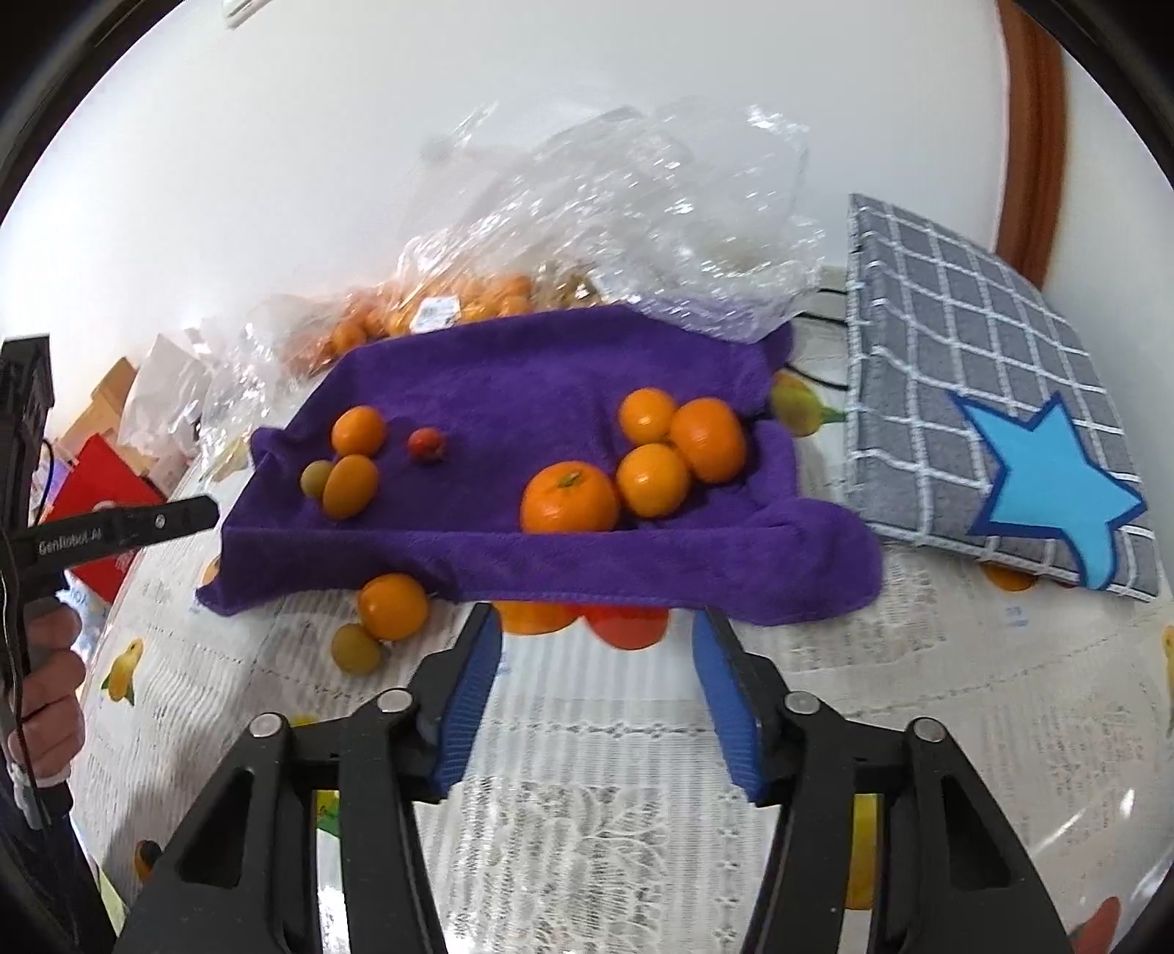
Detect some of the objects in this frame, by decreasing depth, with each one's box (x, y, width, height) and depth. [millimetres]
orange fruit: [330, 319, 37, 38], 415 mm
orange fruit: [484, 274, 49, 25], 381 mm
orange fruit: [497, 295, 36, 21], 377 mm
purple towel: [198, 307, 683, 318], 299 mm
clear plastic bag: [382, 101, 440, 241], 288 mm
orange fruit: [331, 406, 56, 50], 273 mm
small red fruit: [406, 427, 40, 35], 259 mm
orange fruit: [321, 454, 58, 66], 239 mm
orange fruit: [618, 387, 59, 59], 230 mm
orange fruit: [669, 397, 78, 87], 201 mm
orange fruit: [616, 443, 75, 77], 199 mm
orange fruit: [493, 601, 86, 35], 196 mm
orange fruit: [520, 461, 99, 72], 188 mm
orange fruit: [580, 605, 89, 45], 186 mm
orange fruit: [357, 573, 72, 68], 181 mm

